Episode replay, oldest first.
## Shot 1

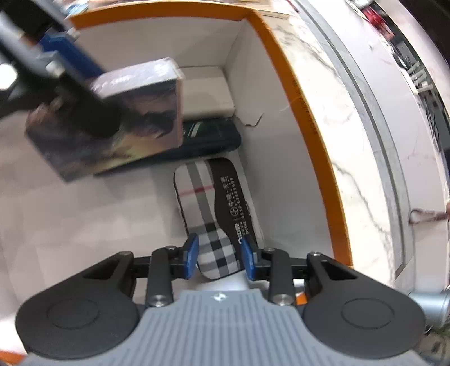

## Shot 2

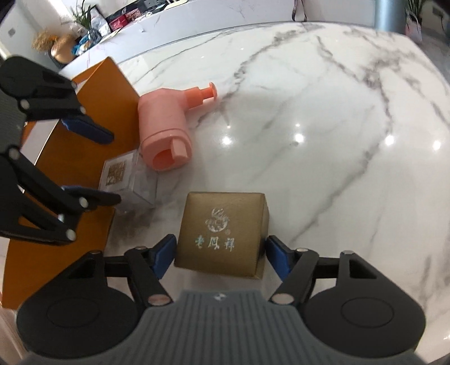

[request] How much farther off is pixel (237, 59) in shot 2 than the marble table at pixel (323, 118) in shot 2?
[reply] 0.087m
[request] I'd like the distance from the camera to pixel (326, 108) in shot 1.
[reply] 0.279m
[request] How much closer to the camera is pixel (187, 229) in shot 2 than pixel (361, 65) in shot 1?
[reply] 0.955m
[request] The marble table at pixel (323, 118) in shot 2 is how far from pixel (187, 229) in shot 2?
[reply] 0.176m
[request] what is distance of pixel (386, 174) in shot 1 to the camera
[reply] 1.043m
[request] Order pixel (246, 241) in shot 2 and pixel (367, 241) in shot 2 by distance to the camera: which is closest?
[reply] pixel (246, 241) in shot 2
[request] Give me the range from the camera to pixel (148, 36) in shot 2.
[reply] 1.277m
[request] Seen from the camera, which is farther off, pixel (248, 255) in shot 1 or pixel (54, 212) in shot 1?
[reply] pixel (54, 212) in shot 1
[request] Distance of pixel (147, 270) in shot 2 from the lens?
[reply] 0.074m
